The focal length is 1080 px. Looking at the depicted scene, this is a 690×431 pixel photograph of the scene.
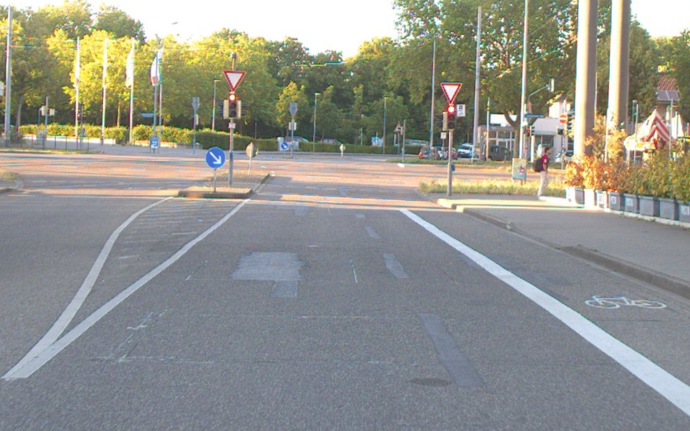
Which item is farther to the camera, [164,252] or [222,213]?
[222,213]

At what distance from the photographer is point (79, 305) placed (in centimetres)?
1027

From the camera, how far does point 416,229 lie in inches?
832

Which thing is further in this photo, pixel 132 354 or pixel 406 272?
pixel 406 272

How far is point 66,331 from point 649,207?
58.9 feet

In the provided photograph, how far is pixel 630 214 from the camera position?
1008 inches

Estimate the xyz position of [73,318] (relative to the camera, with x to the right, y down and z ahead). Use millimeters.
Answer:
(-2352, 847, 9486)

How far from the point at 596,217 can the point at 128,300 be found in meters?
15.9

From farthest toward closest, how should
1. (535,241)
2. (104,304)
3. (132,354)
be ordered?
(535,241) → (104,304) → (132,354)

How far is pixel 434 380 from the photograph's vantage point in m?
7.23

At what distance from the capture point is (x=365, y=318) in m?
9.72

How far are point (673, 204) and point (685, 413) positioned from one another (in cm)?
1720

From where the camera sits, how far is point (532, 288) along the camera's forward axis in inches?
472

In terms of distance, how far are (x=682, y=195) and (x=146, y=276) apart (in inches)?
504

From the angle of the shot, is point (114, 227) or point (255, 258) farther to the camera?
point (114, 227)

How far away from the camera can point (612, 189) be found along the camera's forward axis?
28.5 metres

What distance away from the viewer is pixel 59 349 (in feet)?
26.9

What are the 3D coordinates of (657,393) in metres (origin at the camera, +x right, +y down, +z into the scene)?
(1.96, 1.06, 6.83)

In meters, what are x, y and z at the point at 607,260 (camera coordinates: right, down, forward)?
(3.62, 0.58, 14.93)

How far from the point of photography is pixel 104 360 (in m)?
7.76

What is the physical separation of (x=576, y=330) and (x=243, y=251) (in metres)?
7.63

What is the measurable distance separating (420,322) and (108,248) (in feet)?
25.6

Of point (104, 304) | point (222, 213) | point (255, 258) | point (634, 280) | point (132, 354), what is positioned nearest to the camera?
point (132, 354)
